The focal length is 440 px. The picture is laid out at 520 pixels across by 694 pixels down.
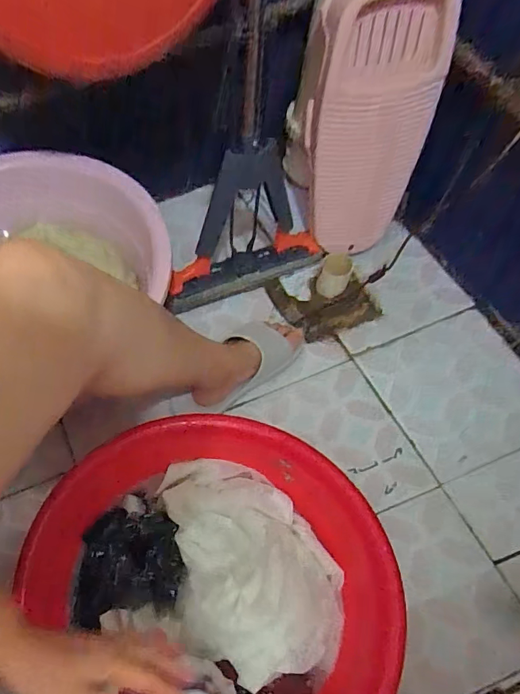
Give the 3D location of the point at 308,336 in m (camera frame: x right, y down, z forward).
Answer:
(0.070, -0.004, 0.813)

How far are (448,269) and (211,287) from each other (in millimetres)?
428

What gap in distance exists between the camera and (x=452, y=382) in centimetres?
80.5

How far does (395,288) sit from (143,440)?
571mm

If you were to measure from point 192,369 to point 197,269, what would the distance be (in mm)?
293

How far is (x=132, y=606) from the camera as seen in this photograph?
47.0cm

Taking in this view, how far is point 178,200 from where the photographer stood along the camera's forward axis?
998 millimetres

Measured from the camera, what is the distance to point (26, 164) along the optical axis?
2.377 ft

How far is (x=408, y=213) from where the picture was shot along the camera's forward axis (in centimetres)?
95.7

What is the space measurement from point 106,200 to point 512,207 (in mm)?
617

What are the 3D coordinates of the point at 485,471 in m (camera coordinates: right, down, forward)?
(0.326, 0.199, 0.719)

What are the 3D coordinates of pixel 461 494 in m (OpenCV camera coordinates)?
(0.287, 0.228, 0.692)

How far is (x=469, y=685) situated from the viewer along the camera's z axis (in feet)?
1.76

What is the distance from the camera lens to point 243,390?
734 millimetres

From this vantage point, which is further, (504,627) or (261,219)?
(261,219)

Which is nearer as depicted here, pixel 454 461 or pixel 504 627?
pixel 504 627

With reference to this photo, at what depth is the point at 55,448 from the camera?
62.9 centimetres

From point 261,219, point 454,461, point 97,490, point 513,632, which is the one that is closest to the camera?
point 97,490

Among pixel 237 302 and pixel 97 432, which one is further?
pixel 237 302

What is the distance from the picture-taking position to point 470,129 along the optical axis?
0.82 meters

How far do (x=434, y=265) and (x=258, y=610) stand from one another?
0.71 metres

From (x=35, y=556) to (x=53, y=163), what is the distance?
0.60m

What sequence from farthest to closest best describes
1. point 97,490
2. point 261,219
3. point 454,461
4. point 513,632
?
1. point 261,219
2. point 454,461
3. point 513,632
4. point 97,490
